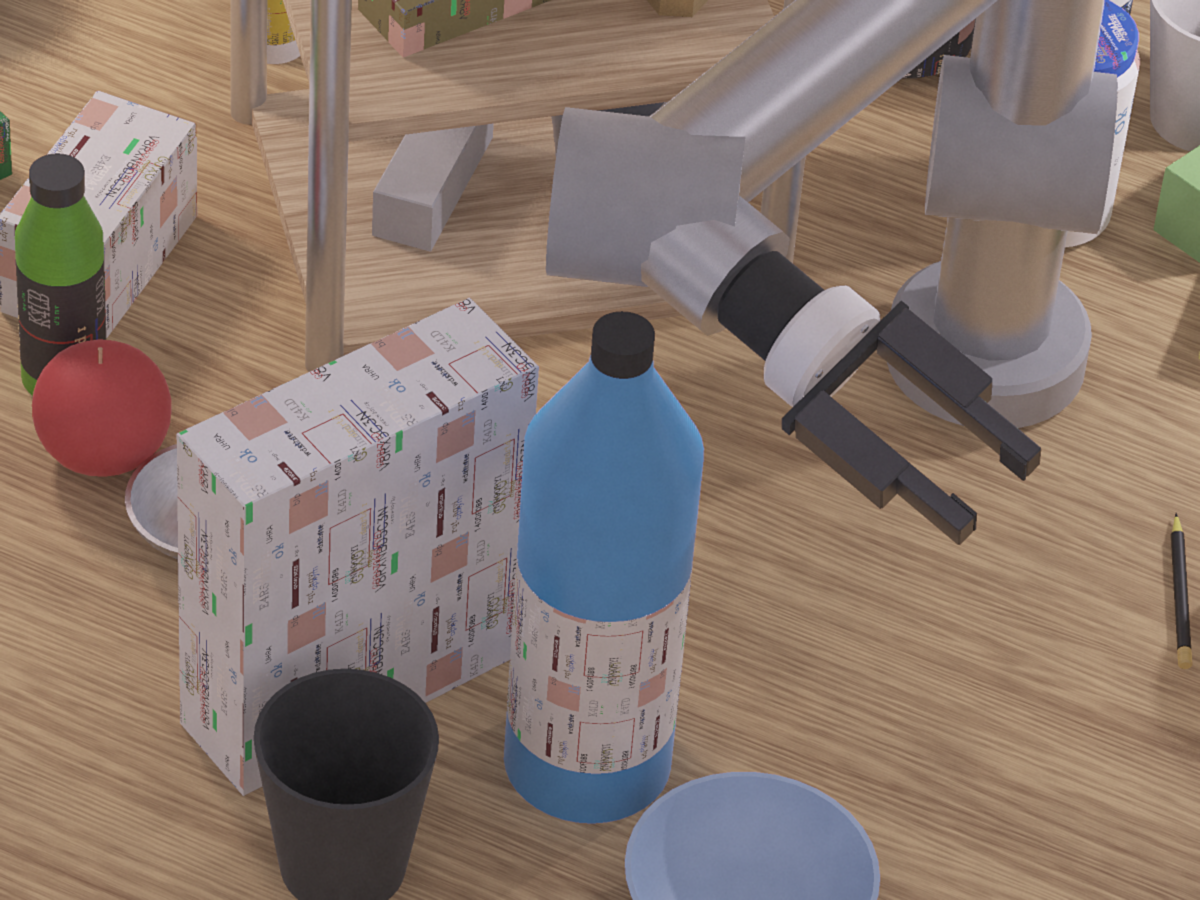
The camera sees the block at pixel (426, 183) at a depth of 8.6 ft.
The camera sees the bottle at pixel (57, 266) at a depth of 8.1 ft.
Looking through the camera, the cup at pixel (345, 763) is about 7.6 ft away.
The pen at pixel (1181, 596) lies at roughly 8.2 ft from the camera.
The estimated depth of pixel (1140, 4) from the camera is 9.4 ft.
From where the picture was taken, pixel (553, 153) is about 8.9 ft away.
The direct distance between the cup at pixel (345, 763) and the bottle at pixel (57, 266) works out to 1.1 ft.
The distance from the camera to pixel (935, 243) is 8.8 ft.
